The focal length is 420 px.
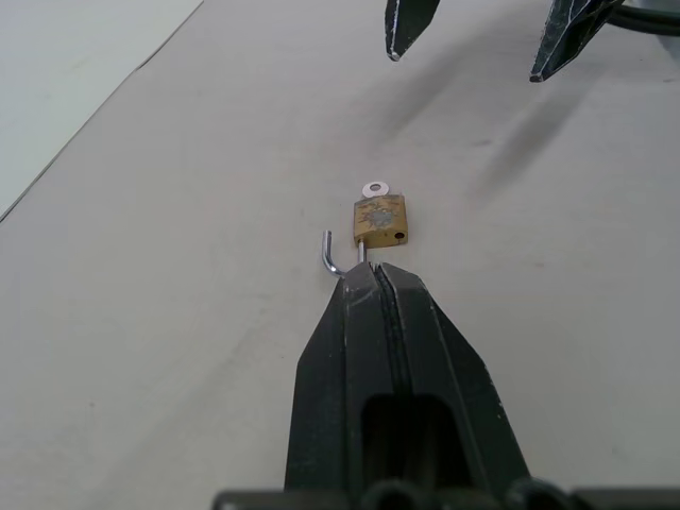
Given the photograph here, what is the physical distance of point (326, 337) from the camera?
0.229ft

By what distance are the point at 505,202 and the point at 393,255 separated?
0.183 ft

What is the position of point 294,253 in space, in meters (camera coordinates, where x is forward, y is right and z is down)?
(0.180, -0.019, -0.001)

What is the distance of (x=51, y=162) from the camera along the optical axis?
0.27 metres

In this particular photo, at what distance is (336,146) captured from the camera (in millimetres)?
227

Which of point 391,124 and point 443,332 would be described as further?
point 391,124

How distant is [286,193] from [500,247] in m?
0.10

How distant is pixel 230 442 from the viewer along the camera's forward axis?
5.12 inches

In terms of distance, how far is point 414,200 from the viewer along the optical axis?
0.625ft

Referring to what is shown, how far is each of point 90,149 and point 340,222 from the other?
19.1cm

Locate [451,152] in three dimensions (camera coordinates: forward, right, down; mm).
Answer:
(209, 56, -51)

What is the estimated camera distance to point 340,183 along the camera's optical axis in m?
0.21

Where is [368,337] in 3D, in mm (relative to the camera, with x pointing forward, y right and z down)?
(66, 4, 13)

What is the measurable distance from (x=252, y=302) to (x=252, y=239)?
0.04m

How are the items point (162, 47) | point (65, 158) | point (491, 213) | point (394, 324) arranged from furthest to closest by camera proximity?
point (162, 47) > point (65, 158) > point (491, 213) > point (394, 324)

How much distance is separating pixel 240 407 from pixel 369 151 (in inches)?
5.59

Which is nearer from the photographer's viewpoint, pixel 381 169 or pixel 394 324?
pixel 394 324

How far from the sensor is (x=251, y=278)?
0.17m

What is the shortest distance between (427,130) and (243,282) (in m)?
0.13

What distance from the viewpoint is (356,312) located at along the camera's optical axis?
71mm

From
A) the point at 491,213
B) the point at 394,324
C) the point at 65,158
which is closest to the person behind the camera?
the point at 394,324

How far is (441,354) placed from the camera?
0.06m
